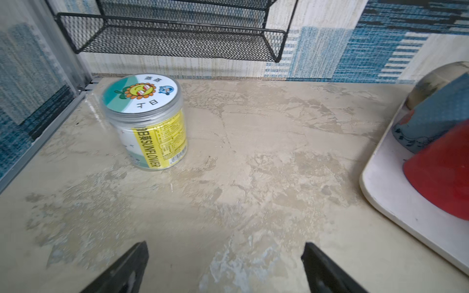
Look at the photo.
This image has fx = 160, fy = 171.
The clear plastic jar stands 0.09 metres high.
